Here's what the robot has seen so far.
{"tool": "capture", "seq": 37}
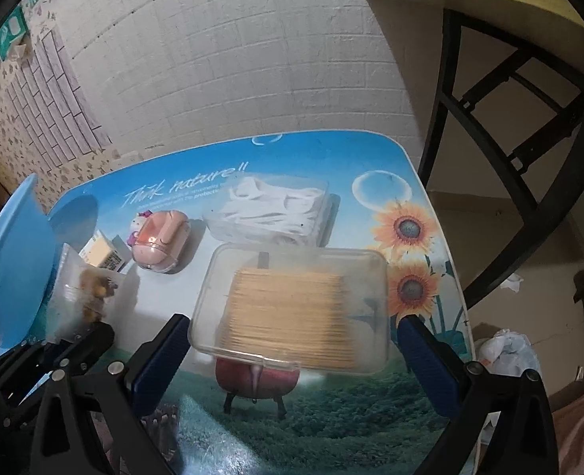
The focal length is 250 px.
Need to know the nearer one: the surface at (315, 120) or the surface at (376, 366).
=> the surface at (376, 366)
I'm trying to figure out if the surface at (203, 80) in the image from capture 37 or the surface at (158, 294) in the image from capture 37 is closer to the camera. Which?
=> the surface at (158, 294) in the image from capture 37
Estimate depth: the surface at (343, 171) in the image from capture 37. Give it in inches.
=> 7.9 inches
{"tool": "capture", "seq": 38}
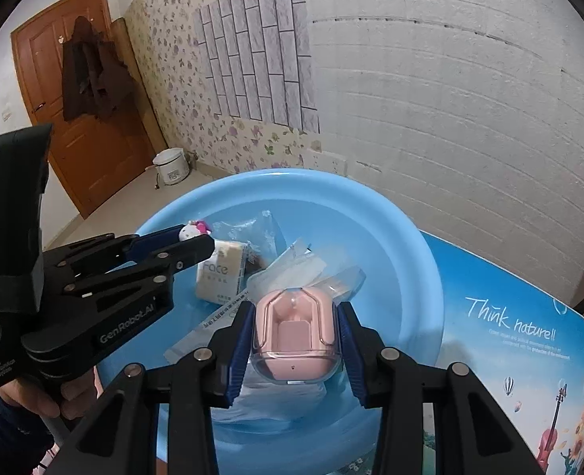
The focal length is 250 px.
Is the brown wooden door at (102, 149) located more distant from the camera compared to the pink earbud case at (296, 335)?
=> yes
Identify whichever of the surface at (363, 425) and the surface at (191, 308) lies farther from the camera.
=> the surface at (191, 308)
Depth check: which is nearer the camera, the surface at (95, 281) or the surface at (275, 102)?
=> the surface at (95, 281)
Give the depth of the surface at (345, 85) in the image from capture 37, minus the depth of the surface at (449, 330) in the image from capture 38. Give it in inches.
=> 13.3 inches
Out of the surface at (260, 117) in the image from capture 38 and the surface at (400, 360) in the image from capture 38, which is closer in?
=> the surface at (400, 360) in the image from capture 38
